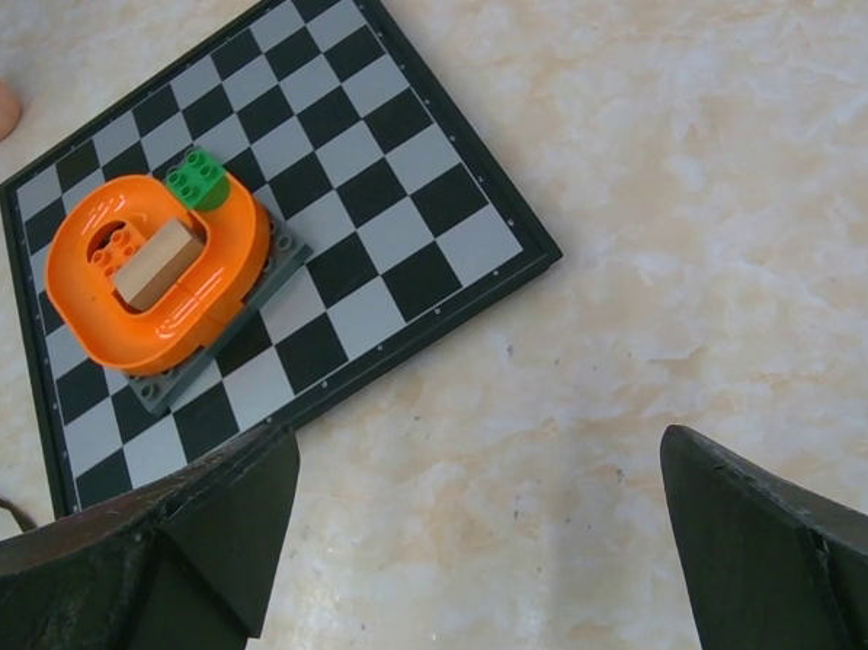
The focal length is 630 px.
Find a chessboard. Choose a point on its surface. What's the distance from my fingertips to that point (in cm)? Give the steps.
Where the fingertips would meet: pixel (473, 440), depth ~ 14.9 cm
Chessboard: pixel (303, 95), depth ~ 40.9 cm
Ahead = object depth - fingertip depth = 40.9 - 14.9 = 26.0 cm
Right of the fingertips ~ -11.8 cm
Down from the fingertips ~ -18.9 cm
Total distance = sqrt(ahead**2 + right**2 + down**2) = sqrt(26.0**2 + (-11.8)**2 + (-18.9)**2) = 34.2 cm
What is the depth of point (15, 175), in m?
0.470
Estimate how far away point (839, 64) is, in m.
0.329
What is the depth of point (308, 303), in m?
0.350
